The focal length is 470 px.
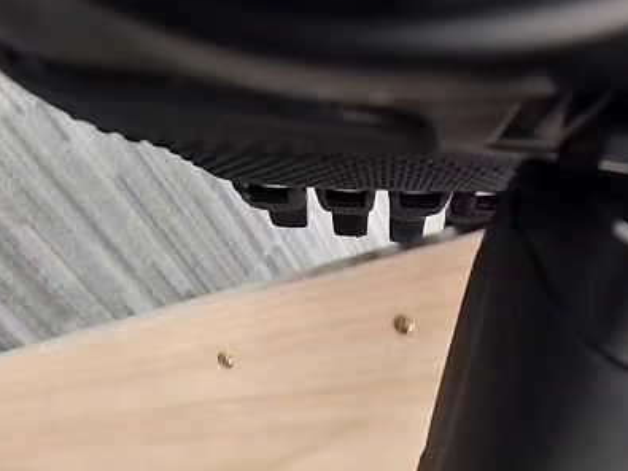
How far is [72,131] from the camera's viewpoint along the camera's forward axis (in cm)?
92.9

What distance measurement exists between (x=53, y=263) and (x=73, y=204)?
0.365ft

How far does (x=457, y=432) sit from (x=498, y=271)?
0.023m

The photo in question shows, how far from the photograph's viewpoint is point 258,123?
0.064 m

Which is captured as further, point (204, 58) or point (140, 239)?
point (140, 239)

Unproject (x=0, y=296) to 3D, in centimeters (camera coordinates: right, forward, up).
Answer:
(-45.2, 76.5, -9.3)

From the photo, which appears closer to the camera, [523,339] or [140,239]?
[523,339]

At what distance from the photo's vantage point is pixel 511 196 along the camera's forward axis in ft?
0.190

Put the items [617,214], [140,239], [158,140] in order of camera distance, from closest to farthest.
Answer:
[617,214], [158,140], [140,239]

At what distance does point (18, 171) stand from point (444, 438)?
91.4 centimetres

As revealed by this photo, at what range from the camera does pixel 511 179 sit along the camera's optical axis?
0.204 feet

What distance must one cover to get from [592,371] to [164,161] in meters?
1.098

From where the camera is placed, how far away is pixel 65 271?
0.847 metres

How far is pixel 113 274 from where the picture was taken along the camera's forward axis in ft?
2.986

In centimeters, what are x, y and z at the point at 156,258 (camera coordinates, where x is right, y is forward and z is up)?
(-30.4, 99.0, -4.9)

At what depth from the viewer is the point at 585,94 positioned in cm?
4.7

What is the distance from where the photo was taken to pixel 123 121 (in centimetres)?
6.8

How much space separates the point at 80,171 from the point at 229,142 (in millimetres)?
939

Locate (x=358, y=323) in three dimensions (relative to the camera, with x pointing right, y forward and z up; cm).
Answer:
(1.5, 15.7, -3.0)

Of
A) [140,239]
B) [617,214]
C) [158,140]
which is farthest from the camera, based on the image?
[140,239]

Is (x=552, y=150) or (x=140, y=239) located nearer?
(x=552, y=150)

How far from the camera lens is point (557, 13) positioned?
0.143 ft
